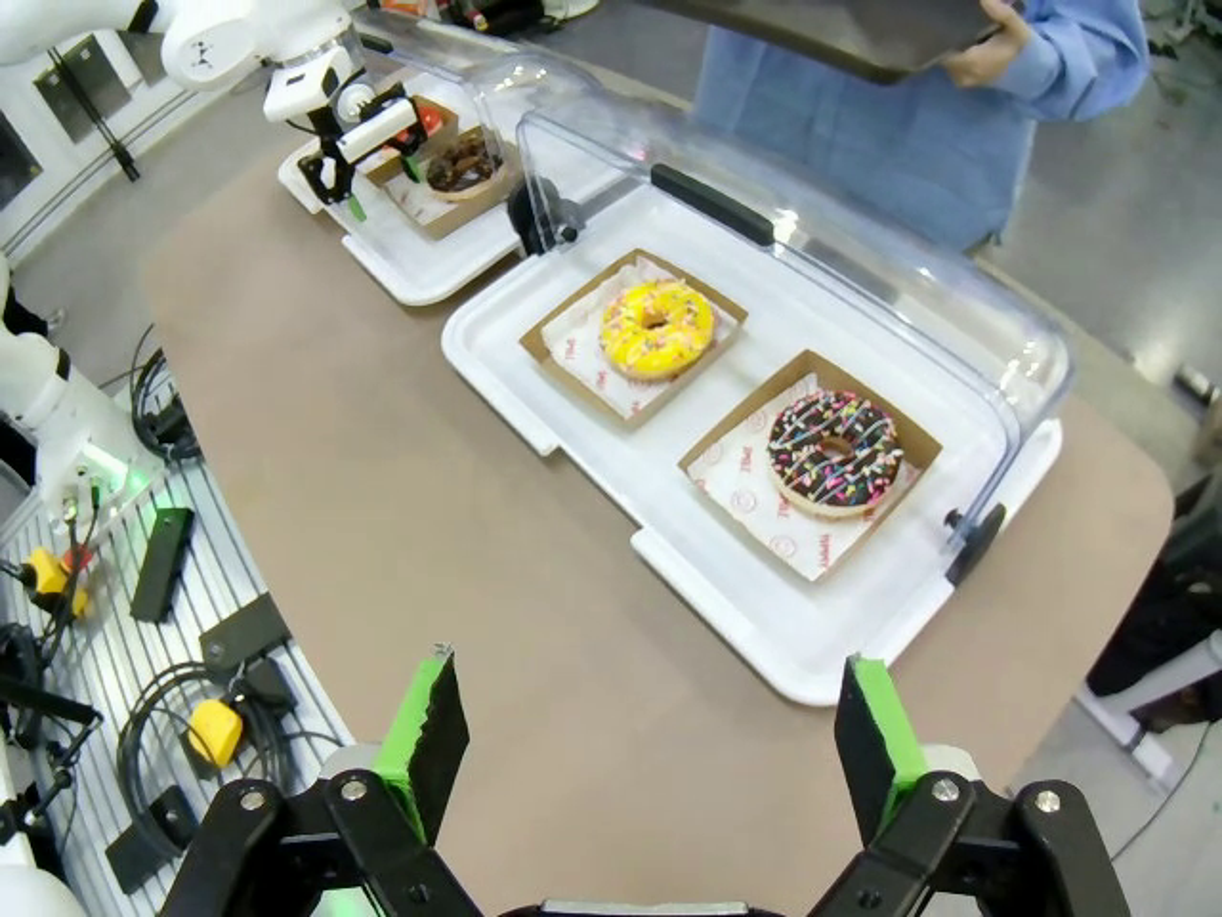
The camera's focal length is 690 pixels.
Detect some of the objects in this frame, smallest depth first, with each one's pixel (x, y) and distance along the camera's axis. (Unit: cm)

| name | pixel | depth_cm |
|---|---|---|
| clear plastic lid | [980, 352] | 31.0 |
| white plastic tray | [797, 635] | 43.2 |
| chocolate sprinkle donut | [833, 451] | 45.6 |
| brown cardboard box | [810, 547] | 45.8 |
| clear plastic lid | [487, 81] | 52.3 |
| yellow frosted donut | [655, 329] | 54.6 |
| brown cardboard box | [533, 342] | 56.3 |
| white plastic tray | [415, 268] | 67.2 |
| brown cardboard box | [438, 218] | 67.7 |
| chocolate sprinkle donut | [468, 163] | 71.8 |
| brown cardboard box | [384, 165] | 76.0 |

